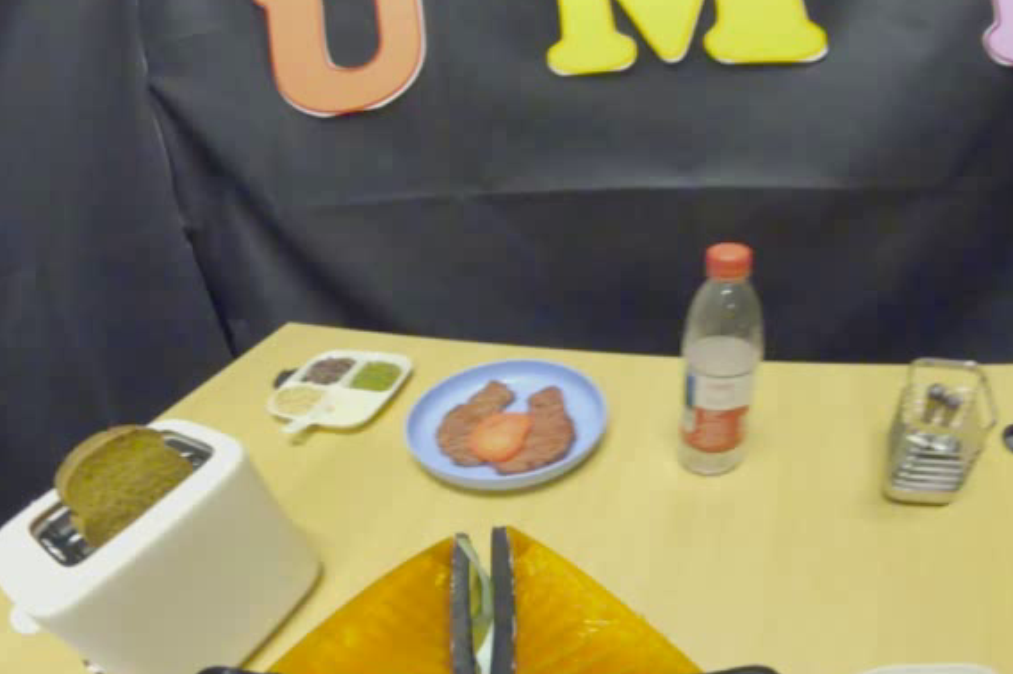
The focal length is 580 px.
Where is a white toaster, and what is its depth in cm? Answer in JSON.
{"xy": [164, 600], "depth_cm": 25.6}
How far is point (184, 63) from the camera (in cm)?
86.0
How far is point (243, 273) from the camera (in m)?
1.04
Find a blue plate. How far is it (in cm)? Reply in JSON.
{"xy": [528, 377], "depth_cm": 65.7}
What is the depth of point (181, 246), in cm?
100.7
